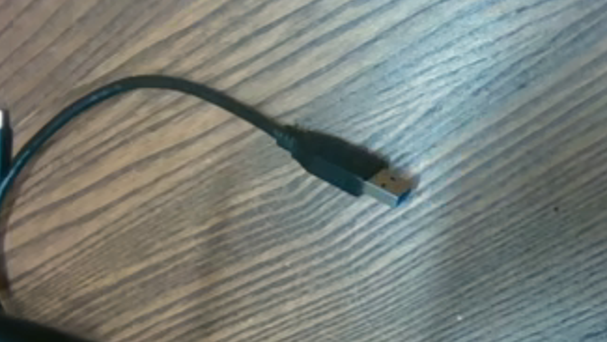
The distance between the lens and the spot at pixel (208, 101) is 0.223 metres.
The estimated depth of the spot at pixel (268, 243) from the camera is 0.223 metres.
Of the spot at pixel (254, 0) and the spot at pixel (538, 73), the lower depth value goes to the spot at pixel (538, 73).
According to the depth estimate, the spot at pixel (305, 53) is 0.209 metres from the camera.
